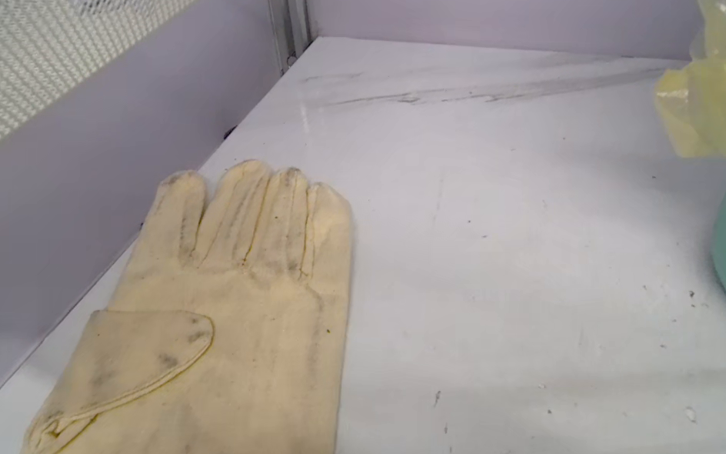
The cream glove at x=216, y=372 — depth, in millimeters?

234

The cream glove at x=216, y=372 from pixel x=109, y=326, distance, in millimeters?

65

Pixel x=109, y=326 vs pixel x=637, y=177: is the first one farther from the camera? Answer yes or no.

No

pixel x=268, y=438 further than 300 mm from cam
Answer yes or no.

No

I'd like to know how much farther pixel x=136, y=252 is than pixel x=123, y=424 from where the camera is. Use millimeters.

71

